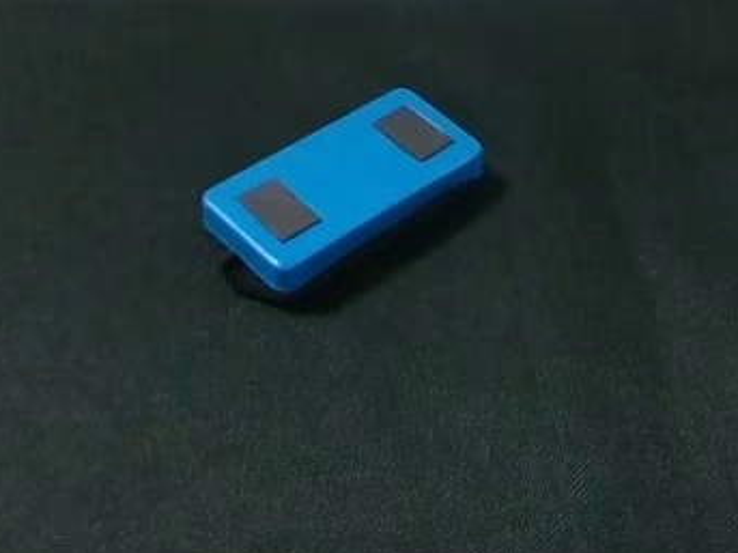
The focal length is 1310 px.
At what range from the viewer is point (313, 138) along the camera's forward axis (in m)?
0.55

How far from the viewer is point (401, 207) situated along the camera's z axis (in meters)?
0.53

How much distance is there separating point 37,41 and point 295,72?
12.2 centimetres

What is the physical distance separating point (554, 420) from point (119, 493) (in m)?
0.15

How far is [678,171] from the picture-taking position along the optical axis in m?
0.56

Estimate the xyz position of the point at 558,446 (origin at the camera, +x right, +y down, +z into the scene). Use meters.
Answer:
(0.068, 0.061, 0.463)

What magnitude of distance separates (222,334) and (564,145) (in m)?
0.18

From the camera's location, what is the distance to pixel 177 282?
1.719 feet

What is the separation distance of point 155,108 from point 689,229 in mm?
242

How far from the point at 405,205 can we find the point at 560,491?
5.47 inches

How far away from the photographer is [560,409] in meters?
0.47

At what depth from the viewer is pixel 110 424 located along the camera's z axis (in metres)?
0.48

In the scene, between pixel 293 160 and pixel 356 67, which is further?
pixel 356 67

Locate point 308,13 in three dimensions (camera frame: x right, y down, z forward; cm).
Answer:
(-2.9, -12.8, 64.7)

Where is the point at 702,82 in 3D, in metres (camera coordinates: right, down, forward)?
(0.156, -0.091, 0.606)

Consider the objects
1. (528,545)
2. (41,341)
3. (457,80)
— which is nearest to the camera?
(528,545)

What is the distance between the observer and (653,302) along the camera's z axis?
51.0cm

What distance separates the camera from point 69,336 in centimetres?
50.6

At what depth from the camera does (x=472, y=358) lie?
0.49 m

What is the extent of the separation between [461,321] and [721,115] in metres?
0.18

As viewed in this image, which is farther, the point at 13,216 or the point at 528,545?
the point at 13,216

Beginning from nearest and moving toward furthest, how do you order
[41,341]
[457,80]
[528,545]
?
1. [528,545]
2. [41,341]
3. [457,80]
